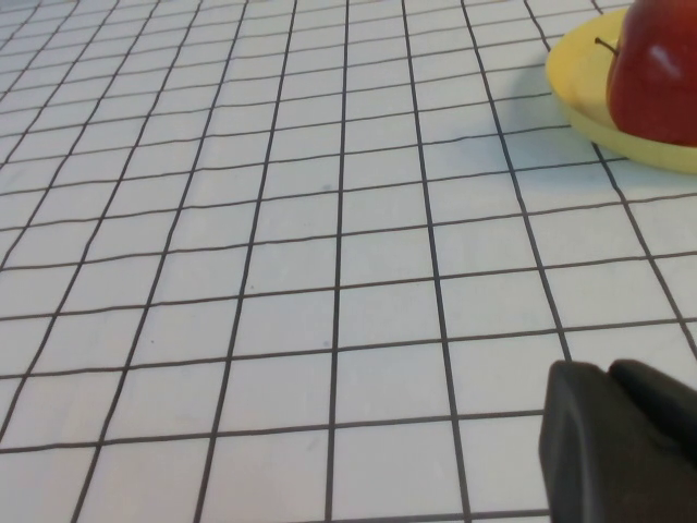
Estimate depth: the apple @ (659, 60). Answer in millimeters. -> 329 mm.
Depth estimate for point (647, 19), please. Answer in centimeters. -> 33.5 cm.
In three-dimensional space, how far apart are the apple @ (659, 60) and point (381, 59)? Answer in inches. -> 8.6 in.
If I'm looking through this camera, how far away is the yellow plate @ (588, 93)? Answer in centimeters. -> 41.3 cm.
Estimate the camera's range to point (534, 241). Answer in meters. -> 0.328 m.
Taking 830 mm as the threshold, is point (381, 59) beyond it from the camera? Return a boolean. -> False
